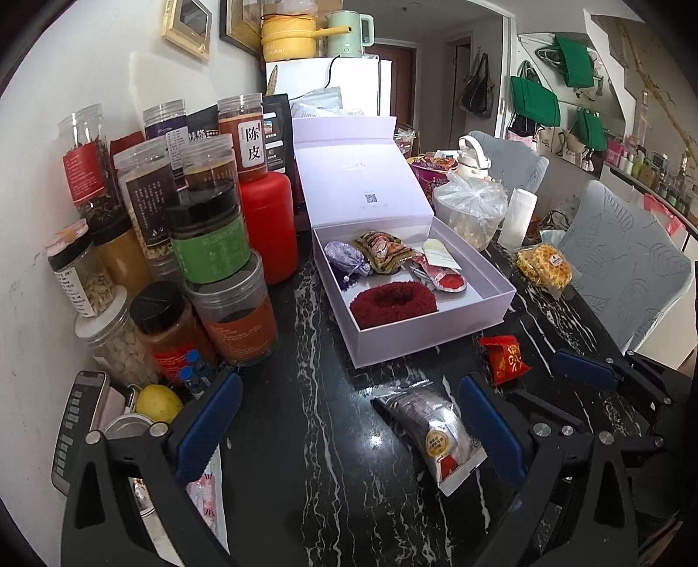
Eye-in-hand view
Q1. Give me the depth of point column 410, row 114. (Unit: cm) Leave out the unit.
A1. 323.5

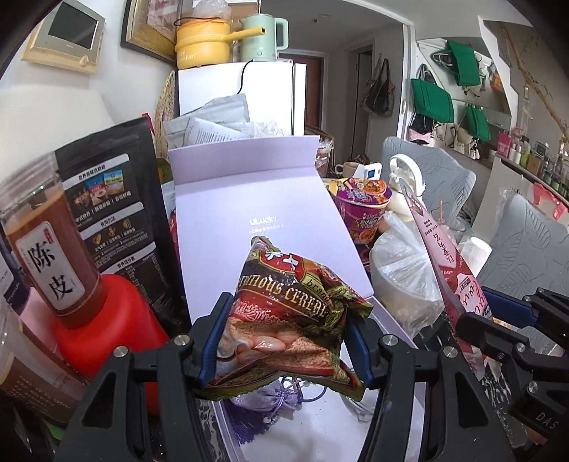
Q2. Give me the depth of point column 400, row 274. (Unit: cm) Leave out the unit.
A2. 24.9

